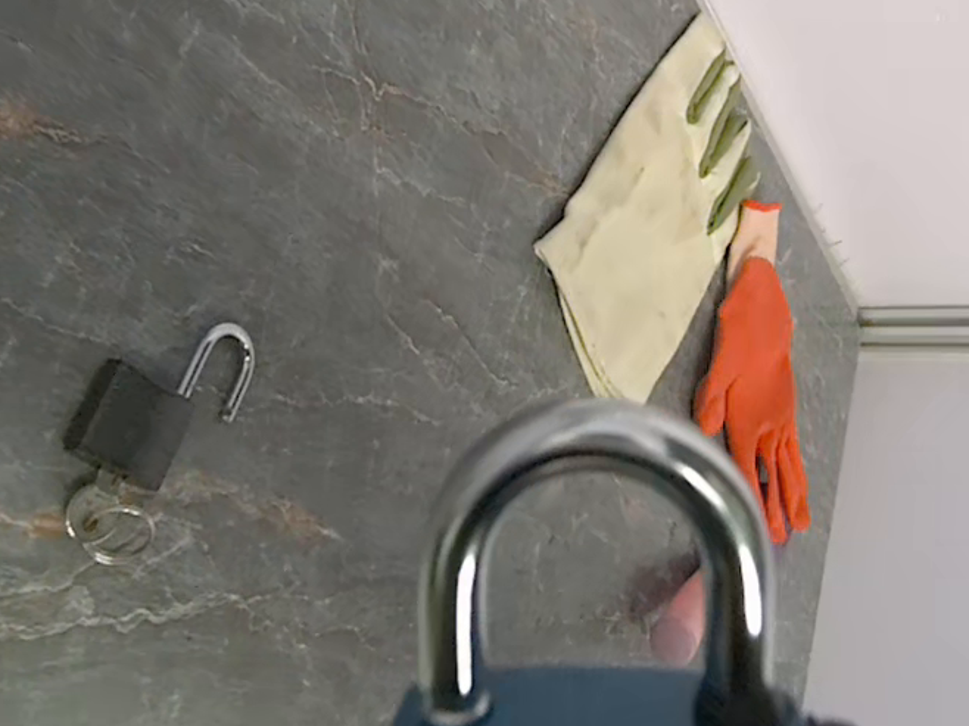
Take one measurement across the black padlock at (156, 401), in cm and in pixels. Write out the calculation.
True span ≈ 6.8 cm
Edges: (89, 463), (239, 325)
Apparent span = √((239 − 89)² + (463 − 325)²) = 204 px
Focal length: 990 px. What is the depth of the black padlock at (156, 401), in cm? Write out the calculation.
Distance from the camera = focal length × true span ÷ apparent span = 990 × 6.8 ÷ 204 = 33.0 cm
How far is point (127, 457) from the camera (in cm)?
30.3
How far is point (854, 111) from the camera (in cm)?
76.7
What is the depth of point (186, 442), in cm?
33.3
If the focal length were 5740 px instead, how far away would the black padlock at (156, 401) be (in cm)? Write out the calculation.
Distance from the camera = focal length × true span ÷ apparent span = 5740 × 6.8 ÷ 204 = 191.3 cm
